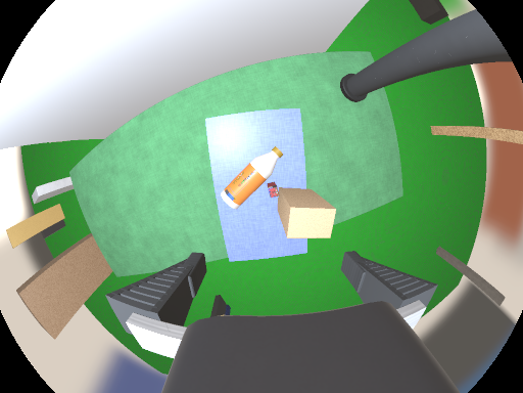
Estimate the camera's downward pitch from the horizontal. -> 75°
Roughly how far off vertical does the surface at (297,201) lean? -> 0°
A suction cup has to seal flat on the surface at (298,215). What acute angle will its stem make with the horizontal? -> 90°
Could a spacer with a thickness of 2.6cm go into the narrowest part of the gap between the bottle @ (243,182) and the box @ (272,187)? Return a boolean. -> False
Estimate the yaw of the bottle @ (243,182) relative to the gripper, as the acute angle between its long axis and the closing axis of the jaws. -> 46°
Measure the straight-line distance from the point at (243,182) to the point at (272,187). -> 7.0cm
